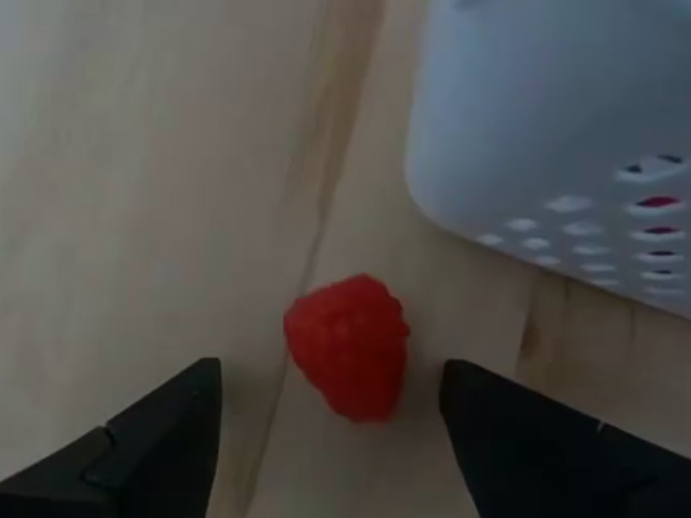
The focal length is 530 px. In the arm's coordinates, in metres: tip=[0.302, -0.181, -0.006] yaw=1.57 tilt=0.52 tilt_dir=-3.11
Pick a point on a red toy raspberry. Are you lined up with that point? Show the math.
Red toy raspberry: pixel (347, 345)
Spot straight below the gripper: (335, 388)
Gap right in the picture ~ 0.002 m
Gap up in the picture ~ 0.008 m
Picture right, in the arm's axes = (cos(yaw), sin(yaw)) = (cos(1.57), sin(1.57)) = (0.001, 1.000)
Picture up, in the arm's axes = (-sin(yaw), cos(yaw)) = (-1.000, 0.001)
Move = gap right * picture right + gap up * picture up = 0.002 * (0.001, 1.000) + 0.008 * (-1.000, 0.001) = (-0.008, 0.002) m
Goal = tip + move = (0.302, -0.181) + (-0.008, 0.002) = (0.294, -0.179) m
Distance to move = sqrt((-0.008)**2 + 0.002**2) = 0.008 m
Lined up (within 0.02 m)? 0.008 < 0.02, so yes
